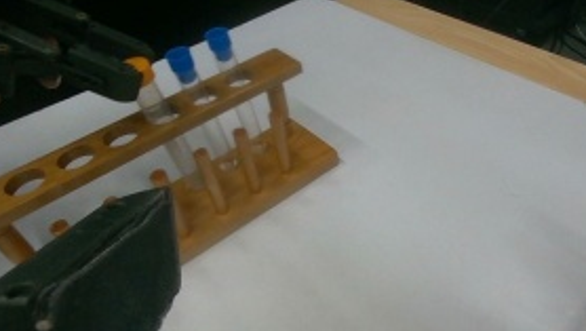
Answer this for the image: pixel x=492, y=64 closer to the camera than pixel x=239, y=32?
=> yep
Which has the larger depth value, pixel x=450, y=304 or pixel x=568, y=72?
=> pixel x=568, y=72
What distance is pixel x=211, y=150 from the camera at (mm)?
=> 368 millimeters
